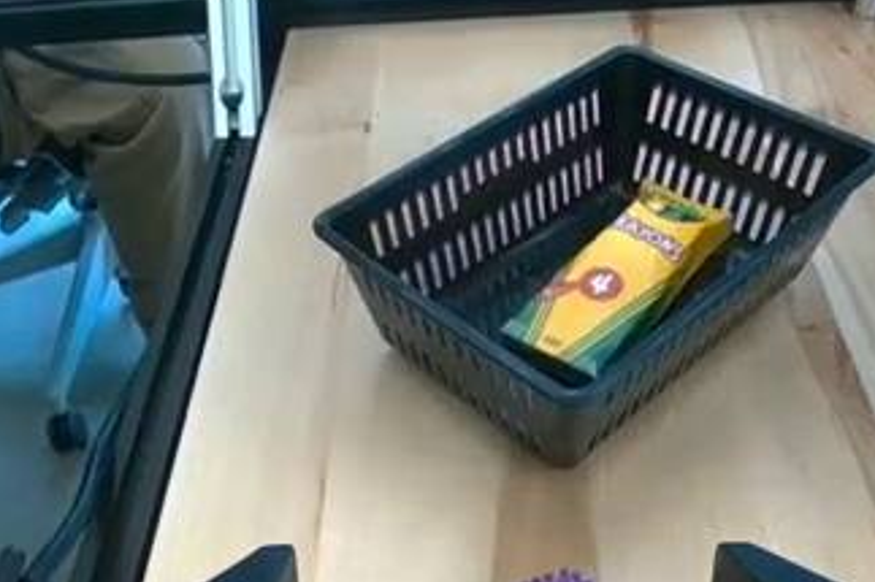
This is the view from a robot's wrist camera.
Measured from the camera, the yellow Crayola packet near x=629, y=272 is 30.4 centimeters away.
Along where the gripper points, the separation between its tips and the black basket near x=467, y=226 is 22.6 centimeters.
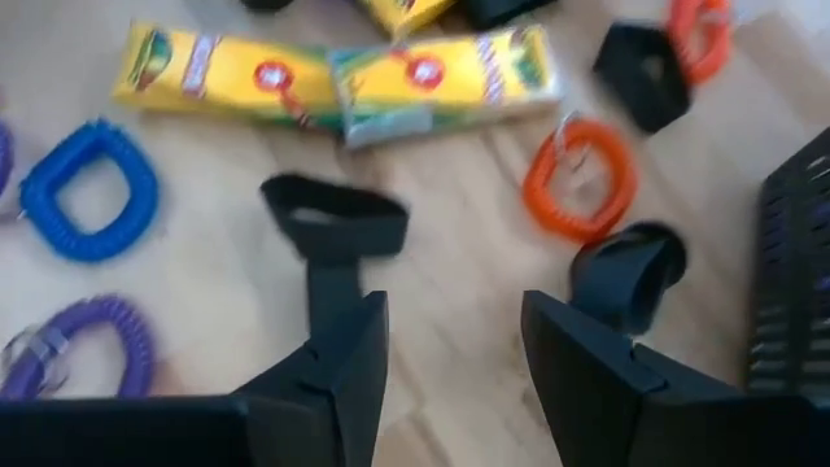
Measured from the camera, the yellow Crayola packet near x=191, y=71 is 16.5 centimeters away.
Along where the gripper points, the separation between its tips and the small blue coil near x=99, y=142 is 7.3 centimeters.
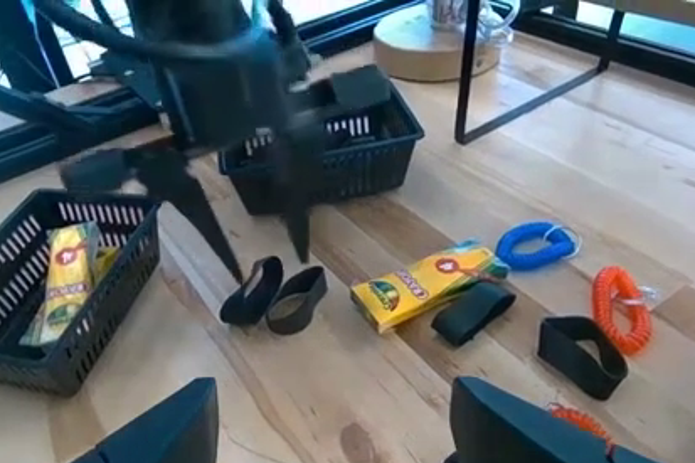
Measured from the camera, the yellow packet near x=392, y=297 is 34.4 centimeters away.
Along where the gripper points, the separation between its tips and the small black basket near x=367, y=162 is 33.2 centimeters.
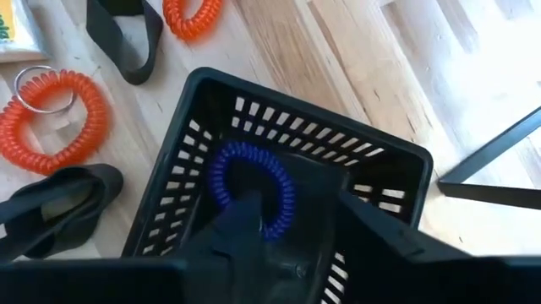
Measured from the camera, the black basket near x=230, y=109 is 12.9 centimeters away.
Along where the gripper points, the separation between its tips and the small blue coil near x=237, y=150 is 4.9 centimeters.
